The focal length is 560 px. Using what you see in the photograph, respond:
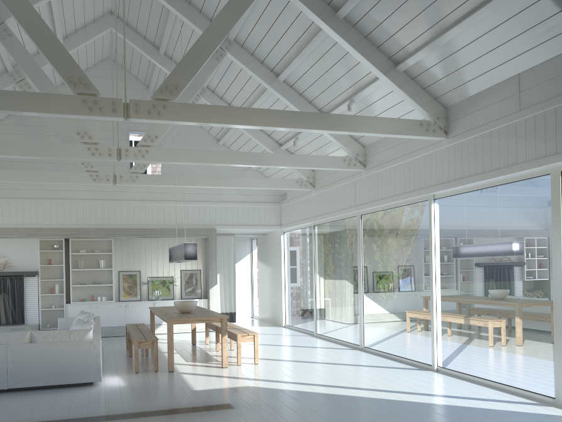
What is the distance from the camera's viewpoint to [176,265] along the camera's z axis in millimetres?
13242

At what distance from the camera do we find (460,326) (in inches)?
276

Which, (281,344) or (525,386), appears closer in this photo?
(525,386)

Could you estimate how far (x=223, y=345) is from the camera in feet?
26.2

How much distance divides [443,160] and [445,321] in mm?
2123

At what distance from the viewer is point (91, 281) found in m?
12.7

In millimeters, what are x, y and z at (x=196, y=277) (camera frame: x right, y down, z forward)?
(-2036, 1617, 13335)

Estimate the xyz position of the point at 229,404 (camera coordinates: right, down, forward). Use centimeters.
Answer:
(-55, 206, 575)

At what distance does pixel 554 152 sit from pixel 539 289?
4.61 feet

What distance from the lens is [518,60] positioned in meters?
6.00

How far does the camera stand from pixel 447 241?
290 inches

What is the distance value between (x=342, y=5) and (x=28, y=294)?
29.6 feet

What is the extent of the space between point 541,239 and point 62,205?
391 inches

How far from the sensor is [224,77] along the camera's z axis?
10.4 metres

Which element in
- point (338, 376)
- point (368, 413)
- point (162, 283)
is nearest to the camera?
point (368, 413)

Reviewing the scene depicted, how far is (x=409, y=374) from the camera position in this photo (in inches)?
285

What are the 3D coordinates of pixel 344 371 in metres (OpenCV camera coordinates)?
(0.89, 2.22, 7.54)

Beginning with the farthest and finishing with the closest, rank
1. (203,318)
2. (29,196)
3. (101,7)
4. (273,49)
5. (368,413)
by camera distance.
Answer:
(29,196)
(101,7)
(273,49)
(203,318)
(368,413)

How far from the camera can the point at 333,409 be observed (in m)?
5.46

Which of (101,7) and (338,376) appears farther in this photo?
(101,7)

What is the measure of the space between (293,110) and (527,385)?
5976mm

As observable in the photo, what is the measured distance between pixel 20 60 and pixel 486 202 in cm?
653
